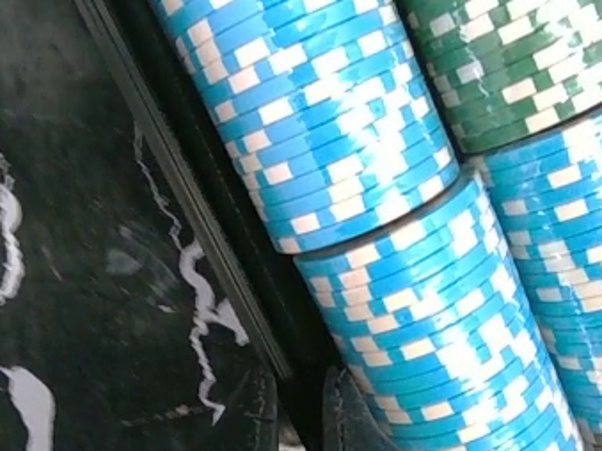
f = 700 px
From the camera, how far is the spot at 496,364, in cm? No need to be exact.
13 centimetres.

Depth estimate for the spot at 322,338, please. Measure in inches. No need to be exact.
6 inches.

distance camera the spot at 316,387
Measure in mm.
144 millimetres.

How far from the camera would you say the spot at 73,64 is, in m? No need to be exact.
0.15 metres.

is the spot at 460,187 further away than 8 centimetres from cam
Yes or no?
Yes.

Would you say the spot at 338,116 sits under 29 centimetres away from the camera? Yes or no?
Yes.

